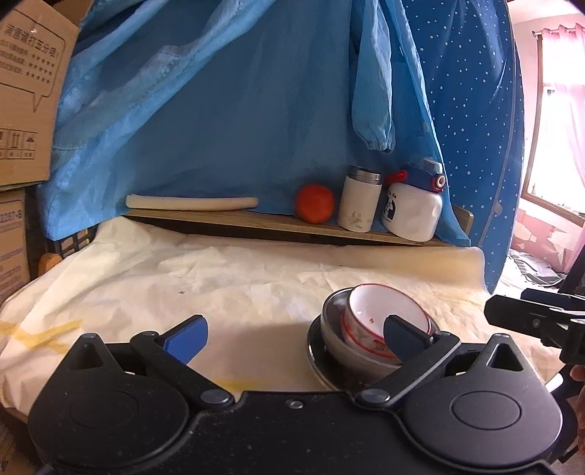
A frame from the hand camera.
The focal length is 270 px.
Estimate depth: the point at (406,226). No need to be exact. Roughly 471 mm
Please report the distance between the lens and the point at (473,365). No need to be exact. Roughly 66 mm
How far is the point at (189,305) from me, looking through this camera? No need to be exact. Roughly 302 mm
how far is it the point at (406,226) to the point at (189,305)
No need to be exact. Roughly 384 mm
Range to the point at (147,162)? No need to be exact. Roughly 394 mm
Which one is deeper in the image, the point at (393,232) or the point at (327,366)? The point at (393,232)
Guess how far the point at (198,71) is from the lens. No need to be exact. Roughly 363 mm
